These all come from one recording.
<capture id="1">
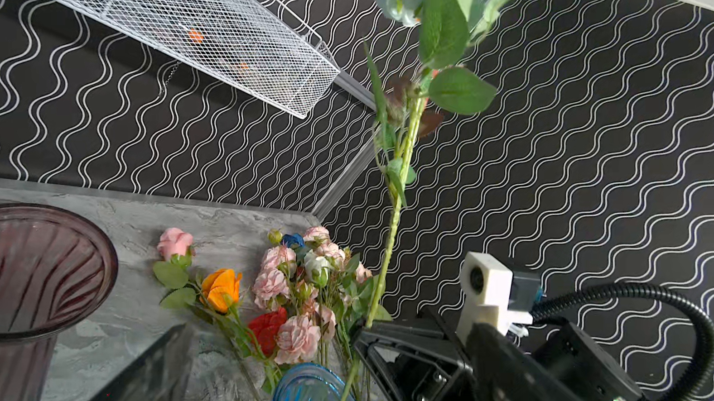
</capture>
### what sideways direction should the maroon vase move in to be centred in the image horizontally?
Right.

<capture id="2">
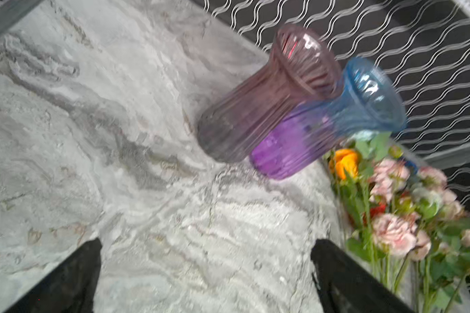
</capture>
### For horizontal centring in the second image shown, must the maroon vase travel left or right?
Left.

